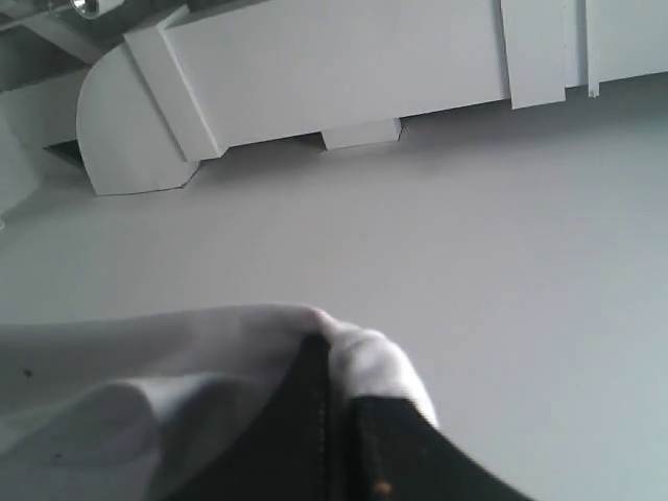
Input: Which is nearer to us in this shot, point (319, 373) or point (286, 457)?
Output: Point (286, 457), it seems.
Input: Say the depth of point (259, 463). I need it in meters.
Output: Depth: 0.069 m.
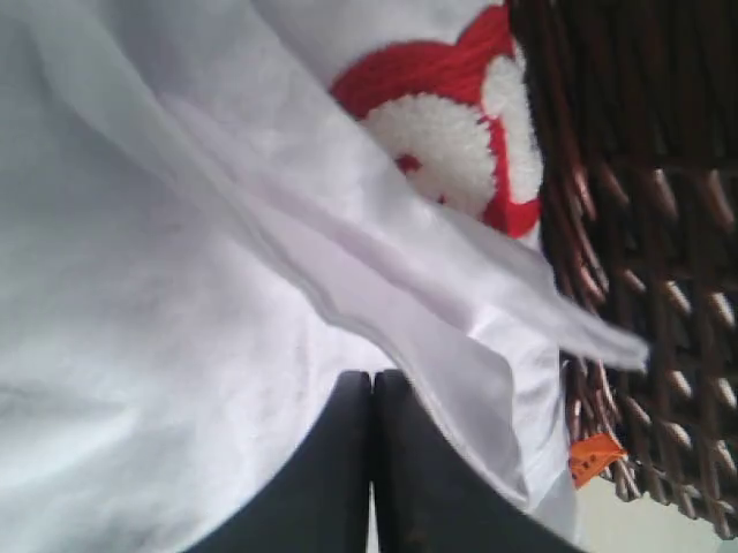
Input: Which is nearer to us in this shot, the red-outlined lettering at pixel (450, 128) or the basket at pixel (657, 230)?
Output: The red-outlined lettering, it seems.
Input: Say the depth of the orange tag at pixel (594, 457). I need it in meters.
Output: Depth: 0.241 m.
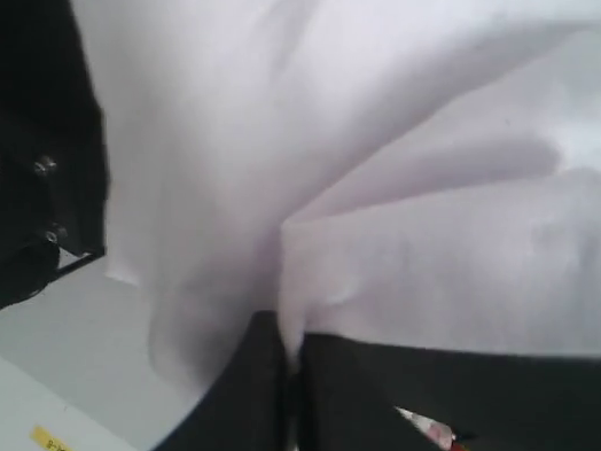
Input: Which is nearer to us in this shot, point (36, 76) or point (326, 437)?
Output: Point (326, 437), it seems.
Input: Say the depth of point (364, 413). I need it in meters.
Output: Depth: 0.080 m.
